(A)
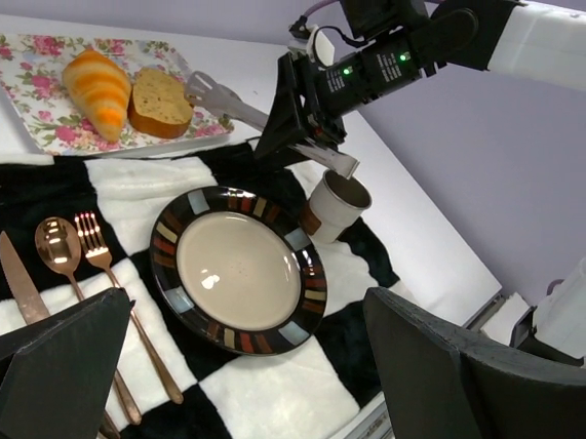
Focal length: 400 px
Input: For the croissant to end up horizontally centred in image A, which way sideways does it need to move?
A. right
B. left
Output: A. right
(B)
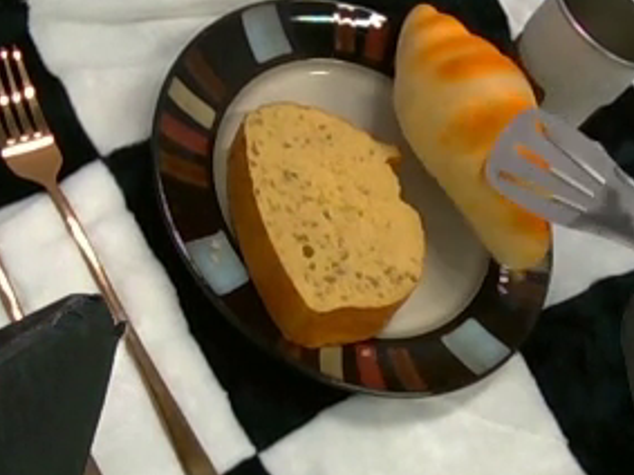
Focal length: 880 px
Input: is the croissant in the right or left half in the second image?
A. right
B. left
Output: A. right
